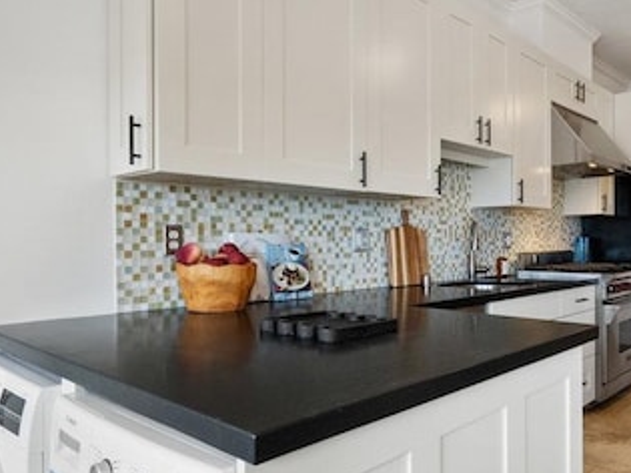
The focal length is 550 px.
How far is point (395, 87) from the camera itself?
236 centimetres

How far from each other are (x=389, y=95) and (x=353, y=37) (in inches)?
11.6

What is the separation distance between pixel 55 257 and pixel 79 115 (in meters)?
0.45

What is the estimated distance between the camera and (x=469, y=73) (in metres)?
2.73

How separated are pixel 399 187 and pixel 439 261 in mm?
903

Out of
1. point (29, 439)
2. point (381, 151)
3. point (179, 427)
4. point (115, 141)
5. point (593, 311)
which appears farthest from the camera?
point (593, 311)

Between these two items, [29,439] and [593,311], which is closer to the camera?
[29,439]

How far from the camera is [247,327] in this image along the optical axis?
1.62m

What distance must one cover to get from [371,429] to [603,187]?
3.89m

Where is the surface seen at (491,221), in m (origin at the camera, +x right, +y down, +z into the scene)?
(1.18, -0.10, 3.50)

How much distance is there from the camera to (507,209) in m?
3.63

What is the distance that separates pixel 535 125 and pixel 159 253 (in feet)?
7.62

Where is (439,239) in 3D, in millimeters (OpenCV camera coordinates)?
(734, 17, 3109)

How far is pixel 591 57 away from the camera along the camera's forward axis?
169 inches

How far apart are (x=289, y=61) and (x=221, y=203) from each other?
60 centimetres

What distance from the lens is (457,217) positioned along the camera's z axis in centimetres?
323

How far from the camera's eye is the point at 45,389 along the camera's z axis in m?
1.26

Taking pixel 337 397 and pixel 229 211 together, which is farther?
pixel 229 211

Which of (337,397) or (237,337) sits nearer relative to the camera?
(337,397)

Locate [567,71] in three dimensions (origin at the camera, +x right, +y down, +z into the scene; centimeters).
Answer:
(175, -115, 352)

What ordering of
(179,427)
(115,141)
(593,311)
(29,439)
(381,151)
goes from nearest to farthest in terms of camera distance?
(179,427) < (29,439) < (115,141) < (381,151) < (593,311)

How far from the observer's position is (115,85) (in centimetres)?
192

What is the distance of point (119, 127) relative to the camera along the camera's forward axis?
1.88m
